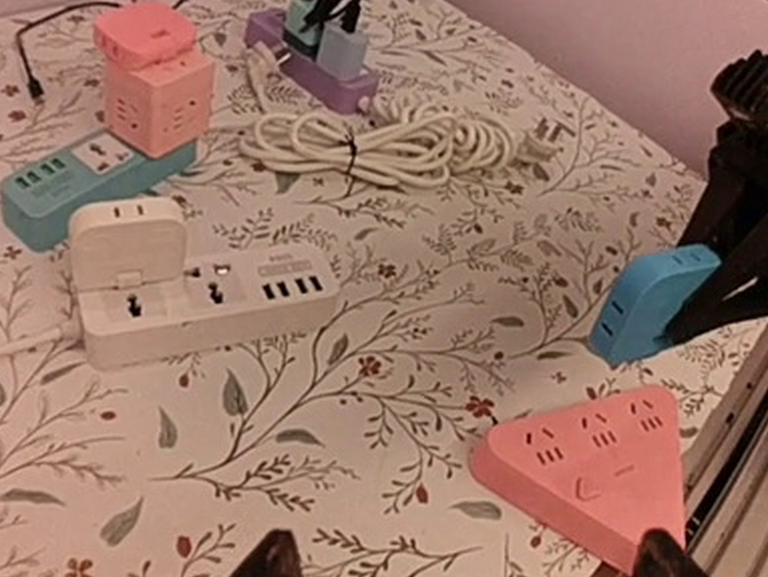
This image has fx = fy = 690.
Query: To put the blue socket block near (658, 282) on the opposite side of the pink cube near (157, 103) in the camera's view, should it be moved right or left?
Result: Left.
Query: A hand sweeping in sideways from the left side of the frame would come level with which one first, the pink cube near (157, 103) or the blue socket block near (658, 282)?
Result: The pink cube.
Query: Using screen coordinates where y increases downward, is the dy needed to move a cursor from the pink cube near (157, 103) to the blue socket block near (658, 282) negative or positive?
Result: Positive.
